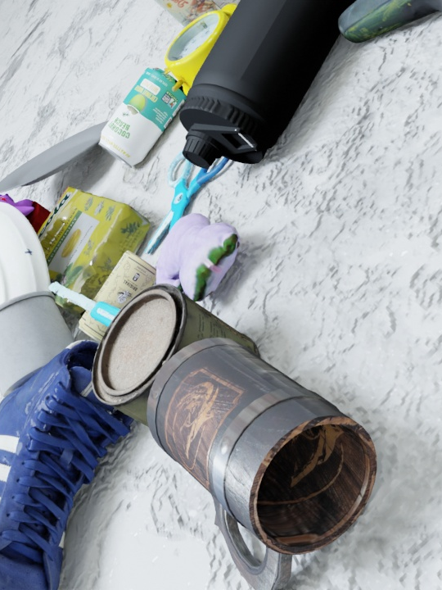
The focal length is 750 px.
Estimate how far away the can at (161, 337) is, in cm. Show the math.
Opposite edges: (96, 398), (222, 320)
True size ≈ 9.9 cm
Apparent size = √((222 − 96)² + (398 − 320)²) = 148 px
Distance from the camera = focal length × true size / apparent size = 750 × 9.9 / 148 = 50.2 cm
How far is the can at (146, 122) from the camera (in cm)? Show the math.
Opposite edges: (170, 75), (113, 156)
True size ≈ 10.7 cm
Apparent size = √((170 − 113)² + (156 − 75)²) = 99 px
Distance from the camera = focal length × true size / apparent size = 750 × 10.7 / 99 = 81.1 cm
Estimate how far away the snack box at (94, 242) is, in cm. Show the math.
Opposite edges: (114, 200), (62, 284)
True size ≈ 10.3 cm
Apparent size = √((114 − 62)² + (284 − 200)²) = 99 px
Distance from the camera = focal length × true size / apparent size = 750 × 10.3 / 99 = 78.0 cm
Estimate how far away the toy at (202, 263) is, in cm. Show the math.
Opposite edges: (227, 223), (192, 299)
True size ≈ 6.6 cm
Apparent size = √((227 − 192)² + (299 − 223)²) = 84 px
Distance from the camera = focal length × true size / apparent size = 750 × 6.6 / 84 = 58.9 cm
